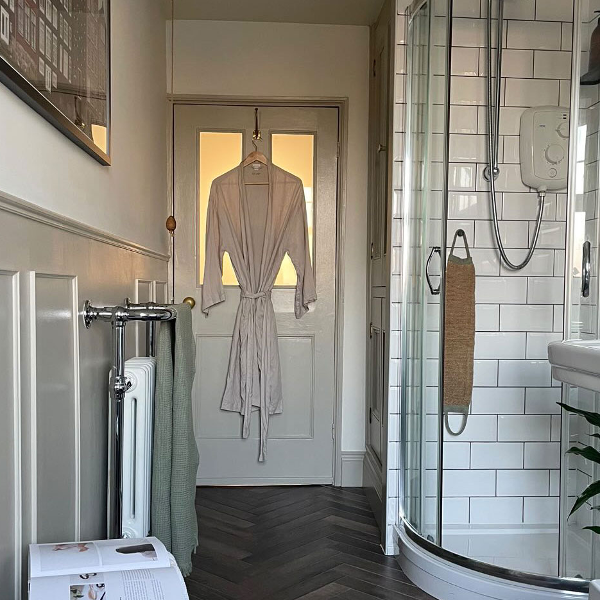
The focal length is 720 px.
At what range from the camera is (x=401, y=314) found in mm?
2949

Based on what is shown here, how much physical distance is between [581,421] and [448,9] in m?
1.54

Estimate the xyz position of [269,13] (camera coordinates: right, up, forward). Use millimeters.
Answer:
(-160, 1493, 3792)

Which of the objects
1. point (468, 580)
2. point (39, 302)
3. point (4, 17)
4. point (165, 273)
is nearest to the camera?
point (4, 17)

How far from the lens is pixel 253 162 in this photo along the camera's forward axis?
12.9 feet

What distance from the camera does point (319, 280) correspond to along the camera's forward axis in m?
4.02

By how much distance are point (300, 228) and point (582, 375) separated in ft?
7.99

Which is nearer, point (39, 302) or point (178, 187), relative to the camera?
point (39, 302)

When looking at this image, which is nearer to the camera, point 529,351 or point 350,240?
point 529,351

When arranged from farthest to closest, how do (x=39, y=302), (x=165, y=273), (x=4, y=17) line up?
(x=165, y=273) > (x=39, y=302) > (x=4, y=17)

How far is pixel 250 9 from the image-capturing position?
3.74m

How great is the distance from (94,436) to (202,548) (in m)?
1.09

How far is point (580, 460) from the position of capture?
2.40 metres

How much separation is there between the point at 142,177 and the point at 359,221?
4.42 ft

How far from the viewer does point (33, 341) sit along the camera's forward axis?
149cm

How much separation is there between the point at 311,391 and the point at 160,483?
1795 millimetres

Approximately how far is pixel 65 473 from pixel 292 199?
2.47m

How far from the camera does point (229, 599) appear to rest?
8.20 ft

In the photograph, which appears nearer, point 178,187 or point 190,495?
point 190,495

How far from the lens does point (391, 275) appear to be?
116 inches

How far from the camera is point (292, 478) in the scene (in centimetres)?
401

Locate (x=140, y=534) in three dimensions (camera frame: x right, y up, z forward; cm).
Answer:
(-48, -70, 211)

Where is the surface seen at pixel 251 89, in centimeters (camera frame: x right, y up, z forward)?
(-26, 114, 392)
